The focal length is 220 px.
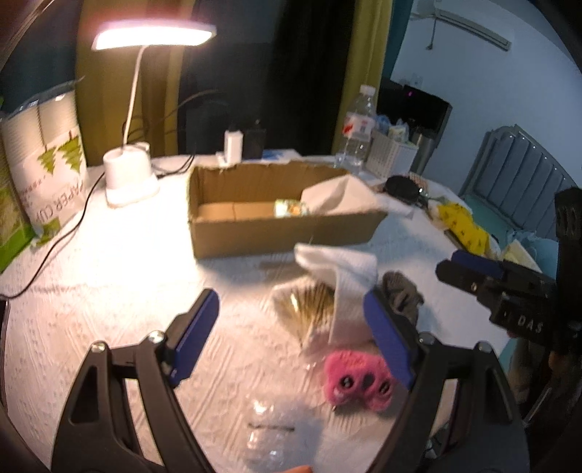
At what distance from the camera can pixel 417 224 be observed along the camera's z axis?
0.410 meters

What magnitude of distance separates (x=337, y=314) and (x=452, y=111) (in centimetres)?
220.1

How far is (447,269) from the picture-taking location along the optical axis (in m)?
0.142

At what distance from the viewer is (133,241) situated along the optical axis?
0.813 ft

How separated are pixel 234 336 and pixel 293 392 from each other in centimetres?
7.7

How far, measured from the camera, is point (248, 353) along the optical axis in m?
0.184

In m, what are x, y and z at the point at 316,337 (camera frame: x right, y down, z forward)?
(0.024, 0.091, 0.183)

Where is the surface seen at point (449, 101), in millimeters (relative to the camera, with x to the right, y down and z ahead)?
(1439, -1199, 1349)

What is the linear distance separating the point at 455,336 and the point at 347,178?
28.2cm

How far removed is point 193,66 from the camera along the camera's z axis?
0.541 meters

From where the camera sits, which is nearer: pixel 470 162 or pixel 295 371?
pixel 295 371

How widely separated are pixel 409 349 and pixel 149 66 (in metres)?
0.646

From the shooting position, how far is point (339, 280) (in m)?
0.184

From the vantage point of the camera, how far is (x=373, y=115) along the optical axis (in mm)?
401

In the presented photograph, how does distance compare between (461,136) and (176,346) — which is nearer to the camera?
(176,346)

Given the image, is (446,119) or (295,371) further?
(446,119)

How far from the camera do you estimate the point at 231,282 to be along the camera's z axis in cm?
24.1

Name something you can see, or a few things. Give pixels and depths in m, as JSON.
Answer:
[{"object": "pink plush toy", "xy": [358, 378], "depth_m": 0.151}, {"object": "lit desk lamp", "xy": [127, 175], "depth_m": 0.304}, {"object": "counter", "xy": [109, 262], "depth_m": 0.212}]
